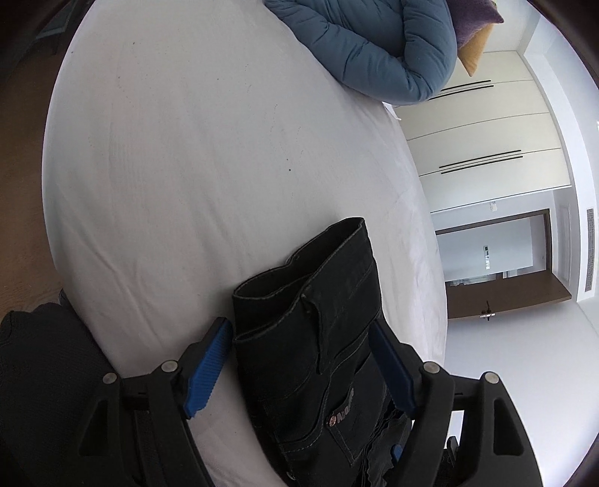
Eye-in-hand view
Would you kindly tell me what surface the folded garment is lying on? A bed with a white sheet.
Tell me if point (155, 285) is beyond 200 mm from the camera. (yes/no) No.
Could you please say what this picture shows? A gripper with blue pads on its fingers is positioned around a folded black garment on a white-sheeted bed, with a blue comforter, cushions, pale cabinets and a doorway beyond.
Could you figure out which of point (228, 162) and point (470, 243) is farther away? Point (470, 243).
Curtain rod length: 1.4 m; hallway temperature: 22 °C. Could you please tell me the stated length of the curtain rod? The curtain rod's stated length is 1.4 m.
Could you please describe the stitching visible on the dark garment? The dark garment has lighter stitching running along its seams and edges.
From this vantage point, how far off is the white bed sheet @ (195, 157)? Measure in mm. Approximately 114 mm.
